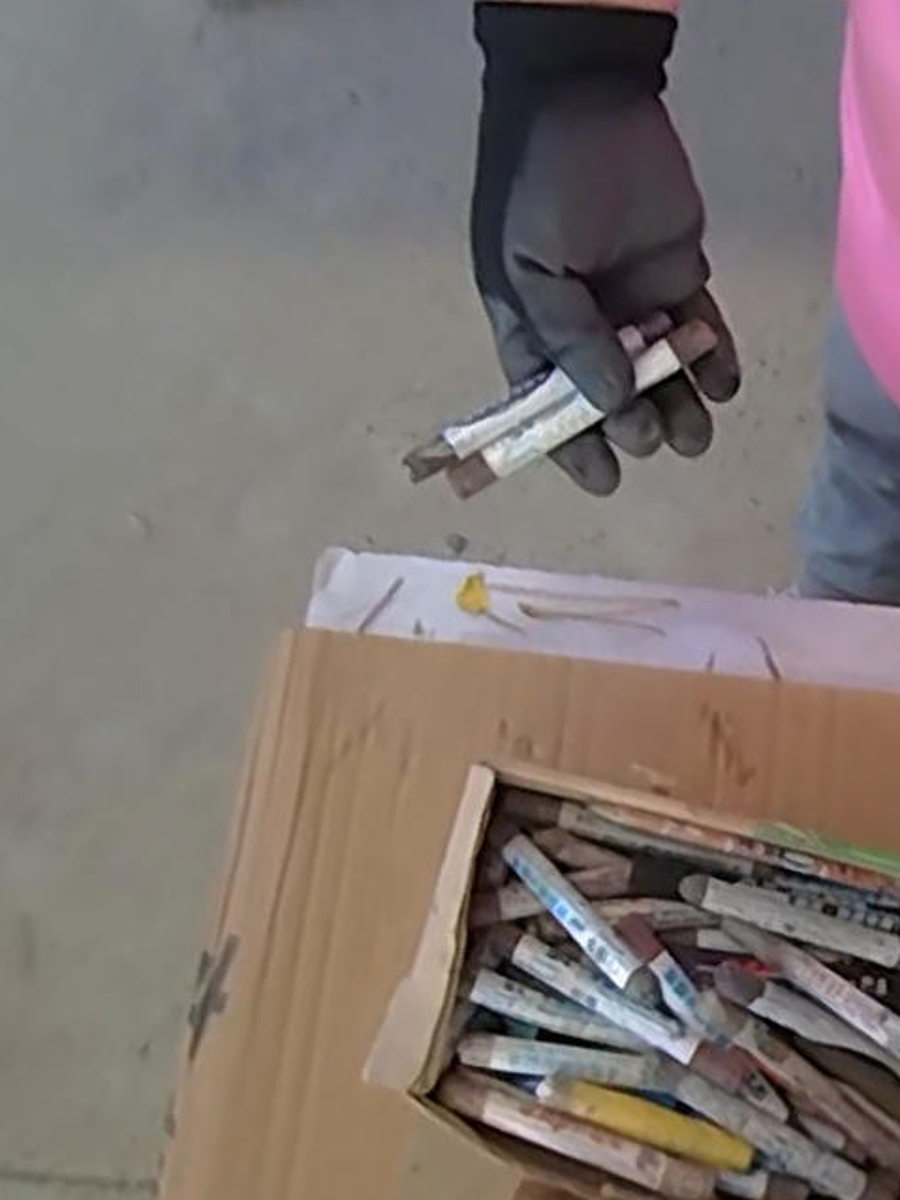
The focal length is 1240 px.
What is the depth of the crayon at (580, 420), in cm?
45.3
